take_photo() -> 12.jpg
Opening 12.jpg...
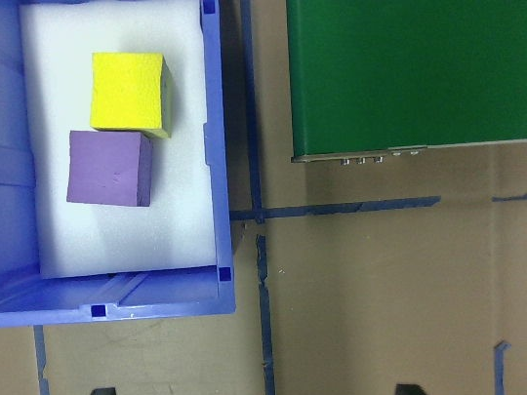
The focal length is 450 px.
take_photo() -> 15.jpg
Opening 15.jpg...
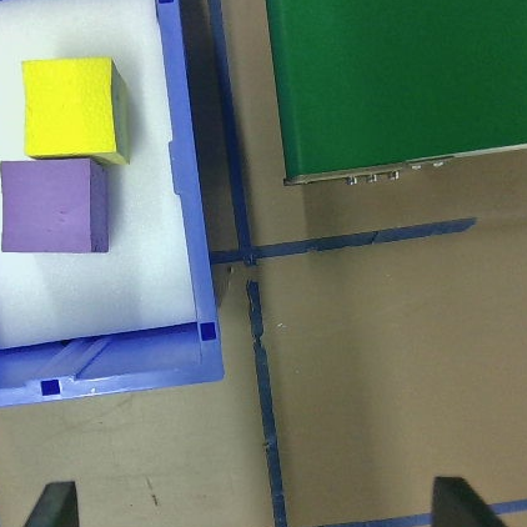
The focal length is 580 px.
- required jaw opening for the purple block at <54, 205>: 7.3 centimeters
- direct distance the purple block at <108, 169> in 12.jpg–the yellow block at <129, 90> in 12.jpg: 6.6 centimeters
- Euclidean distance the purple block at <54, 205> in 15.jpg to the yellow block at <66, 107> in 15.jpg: 6.2 centimeters
